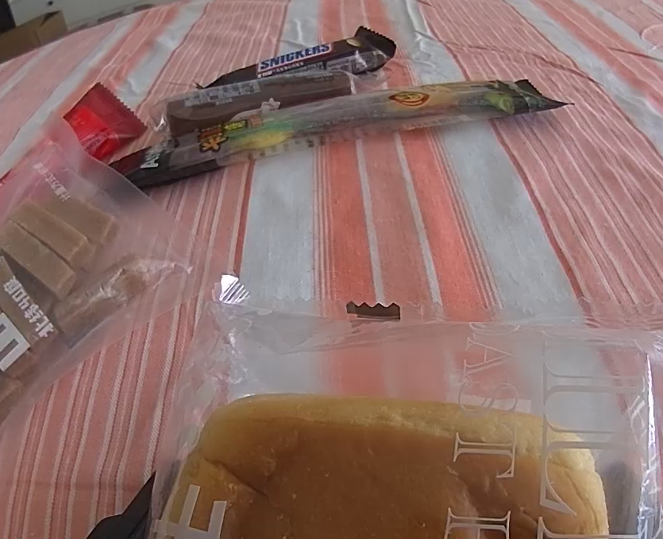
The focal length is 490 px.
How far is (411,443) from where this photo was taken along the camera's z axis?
75 millimetres

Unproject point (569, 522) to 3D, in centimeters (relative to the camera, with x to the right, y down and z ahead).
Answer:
(3.6, 3.8, 6.1)

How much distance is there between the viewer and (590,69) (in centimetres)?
26.6

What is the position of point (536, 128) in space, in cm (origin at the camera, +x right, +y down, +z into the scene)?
(9.5, -7.0, 21.3)

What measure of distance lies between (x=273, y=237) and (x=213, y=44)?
23.5cm

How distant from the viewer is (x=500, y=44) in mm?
293

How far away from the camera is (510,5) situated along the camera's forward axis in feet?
1.192

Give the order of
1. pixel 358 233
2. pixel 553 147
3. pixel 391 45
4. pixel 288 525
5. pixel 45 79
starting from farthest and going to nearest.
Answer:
pixel 45 79 > pixel 391 45 > pixel 553 147 > pixel 358 233 > pixel 288 525

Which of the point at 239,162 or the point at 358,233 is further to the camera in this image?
the point at 239,162

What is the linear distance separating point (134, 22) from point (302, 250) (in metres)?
0.420

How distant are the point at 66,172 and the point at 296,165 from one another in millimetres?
95

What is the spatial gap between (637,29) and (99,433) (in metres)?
0.474

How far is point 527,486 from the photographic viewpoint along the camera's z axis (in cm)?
6.6

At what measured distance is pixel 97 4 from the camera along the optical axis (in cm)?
230.6

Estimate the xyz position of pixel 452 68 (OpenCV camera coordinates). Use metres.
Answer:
(0.067, -0.119, 0.264)

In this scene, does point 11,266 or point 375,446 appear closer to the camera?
point 375,446

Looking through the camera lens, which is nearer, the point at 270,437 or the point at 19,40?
the point at 270,437

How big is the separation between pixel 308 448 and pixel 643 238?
0.151 metres

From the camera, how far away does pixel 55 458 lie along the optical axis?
0.401 feet

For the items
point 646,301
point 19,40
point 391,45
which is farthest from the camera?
point 19,40

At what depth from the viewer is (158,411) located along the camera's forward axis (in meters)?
0.130

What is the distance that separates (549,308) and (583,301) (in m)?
0.012

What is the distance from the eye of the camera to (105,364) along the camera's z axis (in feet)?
0.473
